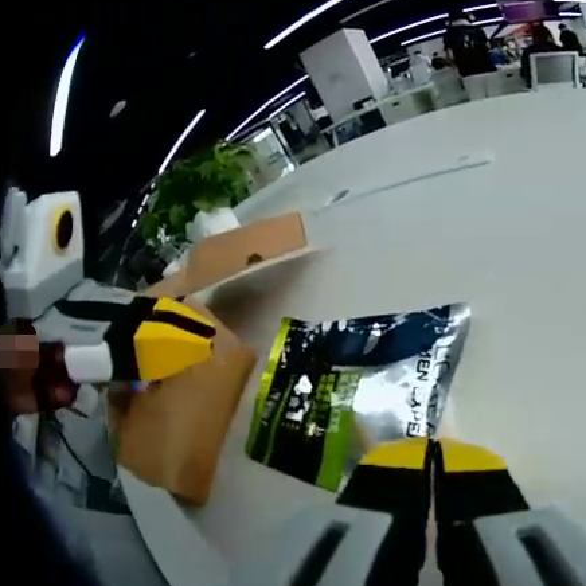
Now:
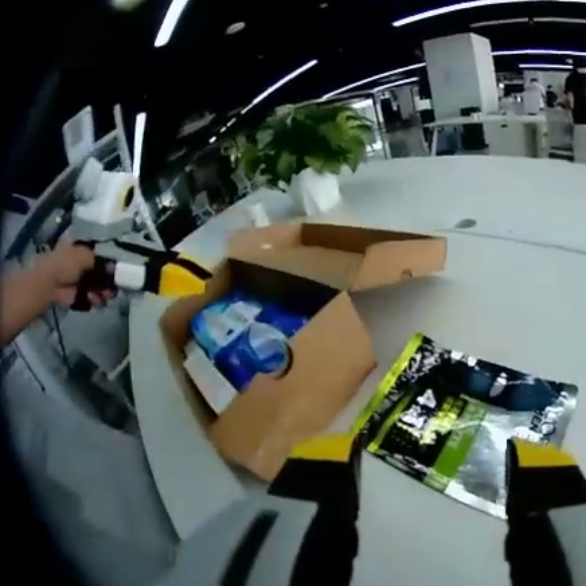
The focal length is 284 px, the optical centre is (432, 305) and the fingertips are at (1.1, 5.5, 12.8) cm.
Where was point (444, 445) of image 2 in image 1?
[326, 432]
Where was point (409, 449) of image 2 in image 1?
[296, 449]
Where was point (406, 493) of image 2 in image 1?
[302, 498]
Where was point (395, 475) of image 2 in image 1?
[289, 482]
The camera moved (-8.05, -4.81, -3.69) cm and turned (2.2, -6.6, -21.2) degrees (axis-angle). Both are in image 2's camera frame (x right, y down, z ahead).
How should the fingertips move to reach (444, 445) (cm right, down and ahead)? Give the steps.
Same point in image 1: (326, 432)
Lens distortion: too large to triangulate
Depth by eye: about 19.2 cm
Right of the camera: about 0.8 cm
Down from the camera: about 10.3 cm
From the fingertips = (right, down, depth) - fingertips = (0.8, 10.3, 19.2) - (1.1, 5.5, 12.8) = (-0.3, 4.8, 6.4) cm
Between the fingers? no
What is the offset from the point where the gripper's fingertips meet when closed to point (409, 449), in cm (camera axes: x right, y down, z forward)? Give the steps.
Same point in image 1: (296, 449)
Lens distortion: too large to triangulate
Depth by eye: about 19.4 cm
Right of the camera: about -1.8 cm
Down from the camera: about 10.8 cm
From the fingertips = (right, down, depth) - fingertips = (-1.8, 10.8, 19.4) - (1.1, 5.5, 12.8) = (-2.9, 5.3, 6.6) cm
Between the fingers? no
